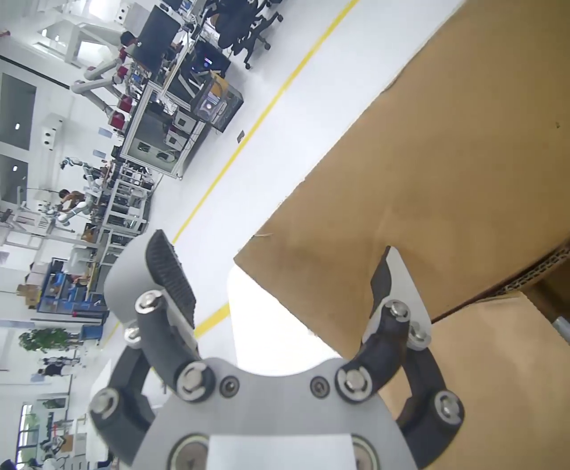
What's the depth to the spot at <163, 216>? 11.7 feet
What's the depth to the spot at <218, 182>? 7.6 feet
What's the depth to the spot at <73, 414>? 12.5 feet
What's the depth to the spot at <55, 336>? 13.5 feet
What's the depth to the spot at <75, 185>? 14.5 feet
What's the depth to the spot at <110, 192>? 13.6 feet
